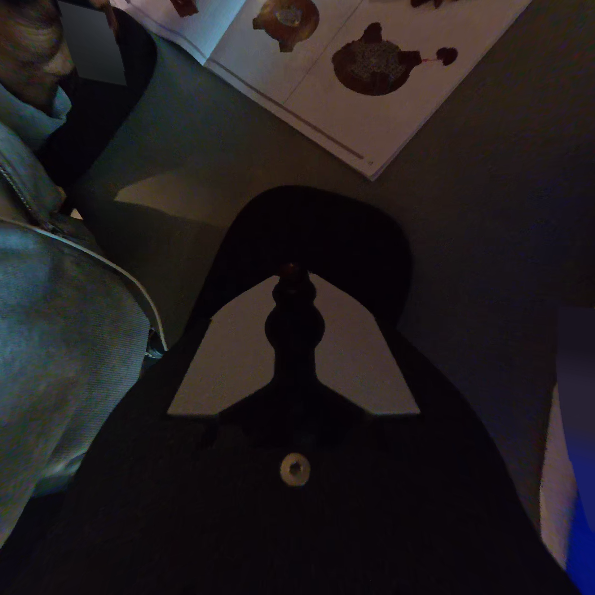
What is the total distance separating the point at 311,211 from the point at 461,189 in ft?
0.282

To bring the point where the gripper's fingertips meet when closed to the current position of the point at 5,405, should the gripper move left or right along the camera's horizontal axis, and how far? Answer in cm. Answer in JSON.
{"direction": "left", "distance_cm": 16.9}

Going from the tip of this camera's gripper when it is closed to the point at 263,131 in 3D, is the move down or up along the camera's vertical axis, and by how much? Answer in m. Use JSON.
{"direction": "up", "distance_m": 0.118}

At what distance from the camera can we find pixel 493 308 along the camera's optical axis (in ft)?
0.429

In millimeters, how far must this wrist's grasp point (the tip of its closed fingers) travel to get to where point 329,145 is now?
102

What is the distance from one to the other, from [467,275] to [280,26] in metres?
0.236

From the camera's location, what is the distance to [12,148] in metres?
0.189

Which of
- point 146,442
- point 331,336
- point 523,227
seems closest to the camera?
point 146,442

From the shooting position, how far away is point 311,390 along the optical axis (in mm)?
139

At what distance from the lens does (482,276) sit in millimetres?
134

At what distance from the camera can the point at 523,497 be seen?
11.9cm

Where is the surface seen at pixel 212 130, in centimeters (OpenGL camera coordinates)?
(-7.2, 14.1, -21.1)

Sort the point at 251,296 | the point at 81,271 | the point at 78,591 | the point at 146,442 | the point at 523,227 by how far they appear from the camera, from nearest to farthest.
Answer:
the point at 78,591
the point at 146,442
the point at 251,296
the point at 523,227
the point at 81,271

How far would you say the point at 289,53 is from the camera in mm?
192

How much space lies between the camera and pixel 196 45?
0.218m

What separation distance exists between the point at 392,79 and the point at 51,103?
311 mm

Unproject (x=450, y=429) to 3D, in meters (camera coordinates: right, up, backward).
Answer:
(0.037, -0.032, -0.060)

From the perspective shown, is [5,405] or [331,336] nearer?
[331,336]

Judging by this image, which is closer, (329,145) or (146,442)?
(146,442)

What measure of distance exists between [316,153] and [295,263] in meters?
0.087

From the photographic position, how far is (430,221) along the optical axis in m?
0.146

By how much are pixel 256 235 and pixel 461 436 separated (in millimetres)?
148

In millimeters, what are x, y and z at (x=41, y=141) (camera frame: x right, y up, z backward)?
(-254, 155, -248)

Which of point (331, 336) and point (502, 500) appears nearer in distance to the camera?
point (502, 500)

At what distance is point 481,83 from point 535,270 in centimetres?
11.2

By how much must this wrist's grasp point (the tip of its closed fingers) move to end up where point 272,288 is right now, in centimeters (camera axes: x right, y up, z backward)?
(-1.0, -0.6, 3.1)

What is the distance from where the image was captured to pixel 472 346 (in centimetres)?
13.2
